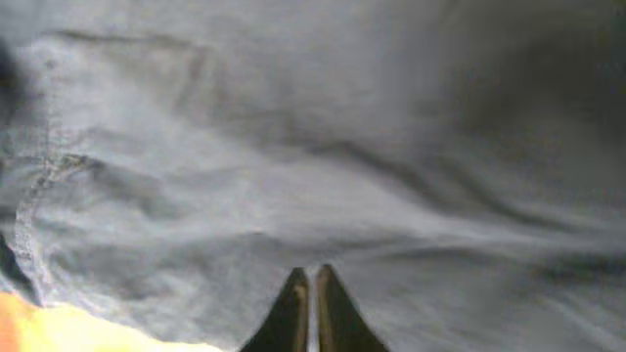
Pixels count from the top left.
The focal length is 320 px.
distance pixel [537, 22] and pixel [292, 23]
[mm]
120 mm.

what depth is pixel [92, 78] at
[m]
0.248 m.

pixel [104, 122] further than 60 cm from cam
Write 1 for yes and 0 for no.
0

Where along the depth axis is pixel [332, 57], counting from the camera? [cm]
17.5 cm.

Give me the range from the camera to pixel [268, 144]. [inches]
7.7 in.

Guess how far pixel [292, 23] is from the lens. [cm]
18.2 cm.

